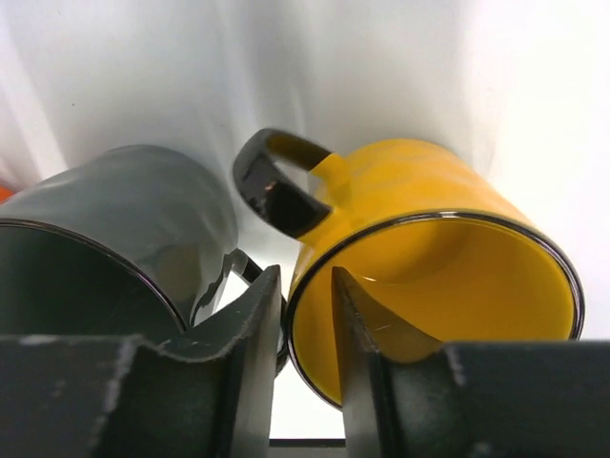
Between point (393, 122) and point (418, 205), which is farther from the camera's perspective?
point (393, 122)

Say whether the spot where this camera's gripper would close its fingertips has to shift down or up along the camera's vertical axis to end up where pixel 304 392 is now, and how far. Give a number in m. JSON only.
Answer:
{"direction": "down", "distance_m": 0.095}

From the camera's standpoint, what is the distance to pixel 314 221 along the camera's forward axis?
0.351ft

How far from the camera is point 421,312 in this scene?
0.167 metres

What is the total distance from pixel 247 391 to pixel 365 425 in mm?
25

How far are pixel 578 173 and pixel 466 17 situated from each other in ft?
0.289

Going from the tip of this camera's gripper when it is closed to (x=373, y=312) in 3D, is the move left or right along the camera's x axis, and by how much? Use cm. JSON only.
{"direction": "right", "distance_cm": 1.8}

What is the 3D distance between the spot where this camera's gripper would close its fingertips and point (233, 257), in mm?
49

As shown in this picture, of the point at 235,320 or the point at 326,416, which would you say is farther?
the point at 326,416

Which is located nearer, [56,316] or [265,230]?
[56,316]

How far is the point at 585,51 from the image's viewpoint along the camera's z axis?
146 mm

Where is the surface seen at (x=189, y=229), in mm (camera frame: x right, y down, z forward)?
(-45, -1, 139)

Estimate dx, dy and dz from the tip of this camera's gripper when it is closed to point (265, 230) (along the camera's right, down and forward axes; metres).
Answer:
(-0.022, -0.017, 0.048)

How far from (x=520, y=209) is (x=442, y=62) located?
8.1 cm

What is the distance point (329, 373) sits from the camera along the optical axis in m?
0.135

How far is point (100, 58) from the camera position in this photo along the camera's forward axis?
0.532 feet

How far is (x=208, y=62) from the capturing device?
6.28 inches

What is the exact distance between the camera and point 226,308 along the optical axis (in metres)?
0.099

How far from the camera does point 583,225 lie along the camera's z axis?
182mm

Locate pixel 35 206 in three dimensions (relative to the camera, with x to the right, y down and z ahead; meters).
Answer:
(-0.080, -0.007, 0.108)

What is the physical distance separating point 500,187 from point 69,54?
8.08 inches

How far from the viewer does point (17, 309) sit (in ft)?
0.476

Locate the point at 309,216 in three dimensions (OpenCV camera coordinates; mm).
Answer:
(0, -4, 106)

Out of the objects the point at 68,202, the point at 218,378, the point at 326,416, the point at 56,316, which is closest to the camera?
the point at 218,378

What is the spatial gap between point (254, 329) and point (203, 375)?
0.039m

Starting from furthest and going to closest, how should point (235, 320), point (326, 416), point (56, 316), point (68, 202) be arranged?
point (326, 416)
point (56, 316)
point (68, 202)
point (235, 320)

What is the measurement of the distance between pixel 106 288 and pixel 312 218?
119 millimetres
